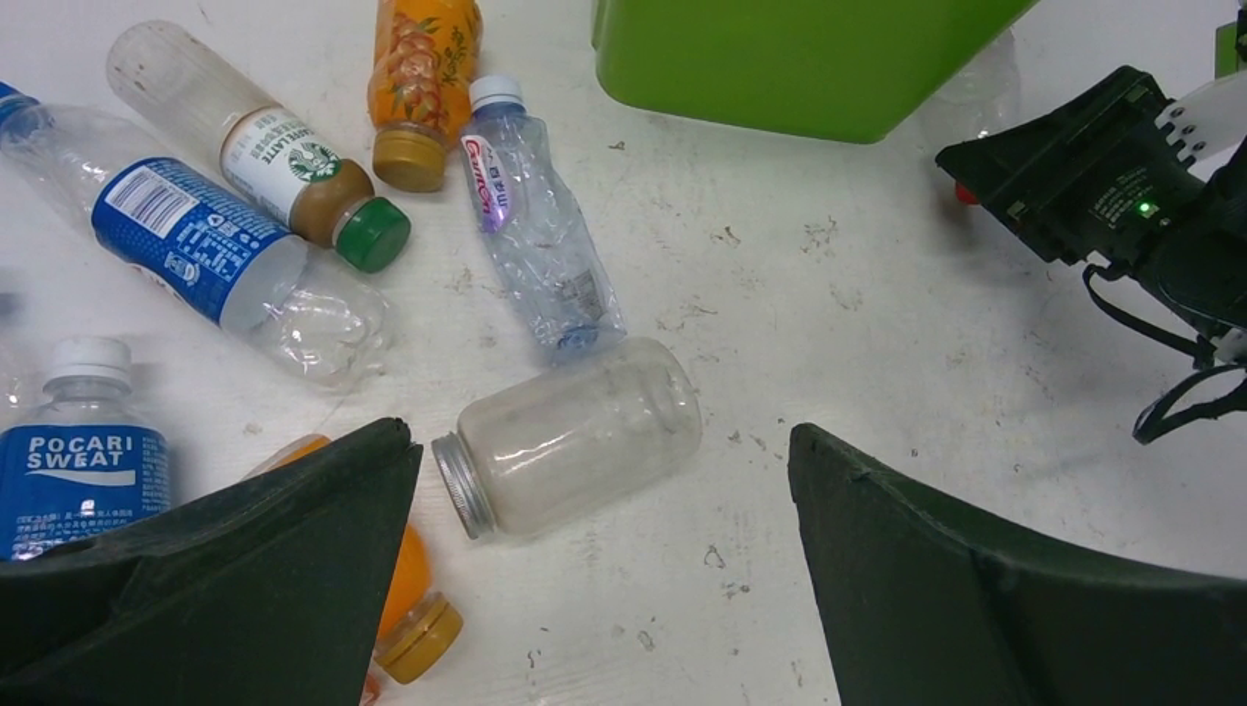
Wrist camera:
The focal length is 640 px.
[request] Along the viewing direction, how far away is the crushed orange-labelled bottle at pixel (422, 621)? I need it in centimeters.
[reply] 29.1 centimeters
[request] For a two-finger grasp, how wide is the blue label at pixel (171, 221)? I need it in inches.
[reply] 3.0 inches
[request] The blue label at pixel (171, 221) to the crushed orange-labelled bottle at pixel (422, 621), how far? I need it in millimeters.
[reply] 225 millimeters
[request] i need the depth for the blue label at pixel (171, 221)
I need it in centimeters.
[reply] 30.3 centimeters
